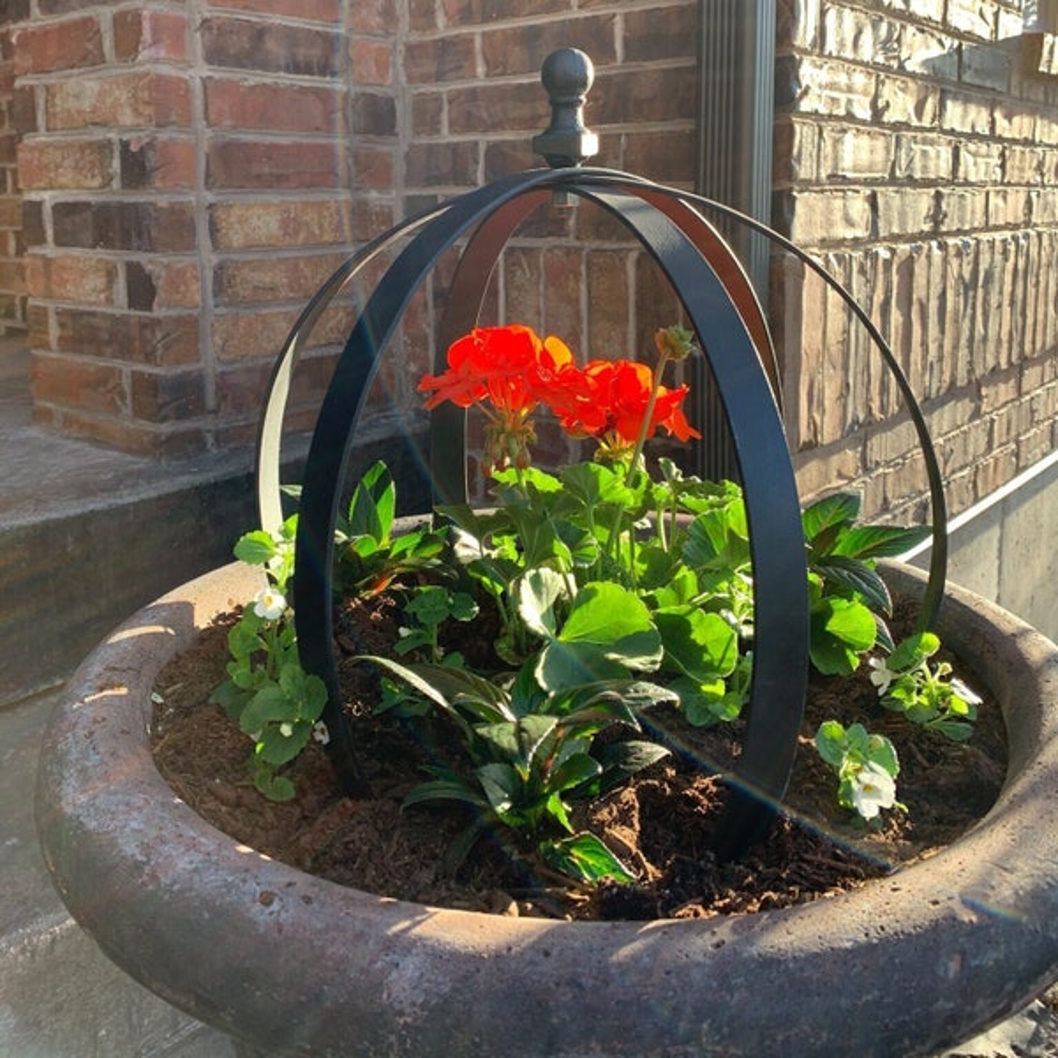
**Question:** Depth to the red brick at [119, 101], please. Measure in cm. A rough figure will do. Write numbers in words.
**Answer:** Two hundred twelve centimetres.

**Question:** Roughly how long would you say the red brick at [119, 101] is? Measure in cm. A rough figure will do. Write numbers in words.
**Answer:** Sixteen centimetres.

